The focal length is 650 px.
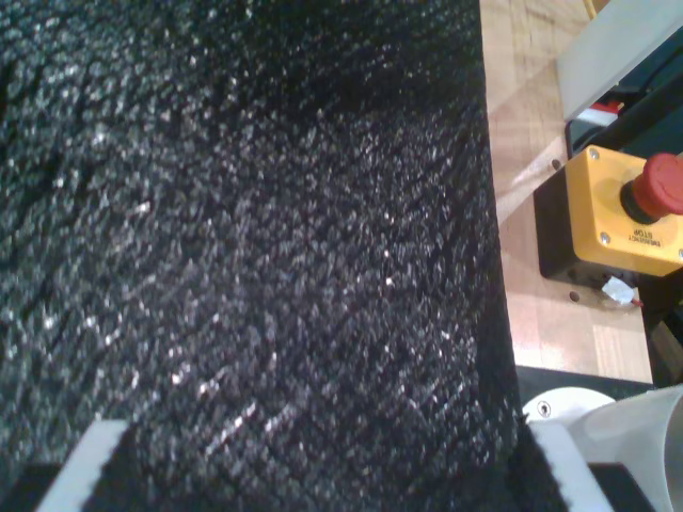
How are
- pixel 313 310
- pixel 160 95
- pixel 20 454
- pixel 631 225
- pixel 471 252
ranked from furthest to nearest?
pixel 631 225 → pixel 471 252 → pixel 160 95 → pixel 313 310 → pixel 20 454

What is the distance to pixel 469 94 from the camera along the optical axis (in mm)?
353

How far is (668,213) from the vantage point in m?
0.373

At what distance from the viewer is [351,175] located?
0.297m

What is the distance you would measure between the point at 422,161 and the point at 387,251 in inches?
2.28

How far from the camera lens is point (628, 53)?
1.403 ft

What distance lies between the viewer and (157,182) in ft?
0.858

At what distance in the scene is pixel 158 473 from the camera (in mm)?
217

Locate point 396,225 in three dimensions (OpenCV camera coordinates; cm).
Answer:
(2.4, -1.6, 29.3)

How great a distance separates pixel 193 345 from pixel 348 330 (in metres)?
0.061

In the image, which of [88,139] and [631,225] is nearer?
[88,139]

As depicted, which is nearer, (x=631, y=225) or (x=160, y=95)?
(x=160, y=95)

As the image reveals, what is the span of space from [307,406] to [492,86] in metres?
0.315

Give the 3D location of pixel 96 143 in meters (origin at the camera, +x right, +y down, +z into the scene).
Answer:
(-0.098, -0.047, 0.261)

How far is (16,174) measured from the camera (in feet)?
0.804

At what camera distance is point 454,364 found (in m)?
0.270

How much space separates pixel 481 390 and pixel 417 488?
0.050 m

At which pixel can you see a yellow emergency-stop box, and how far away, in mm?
(624, 213), 387 mm
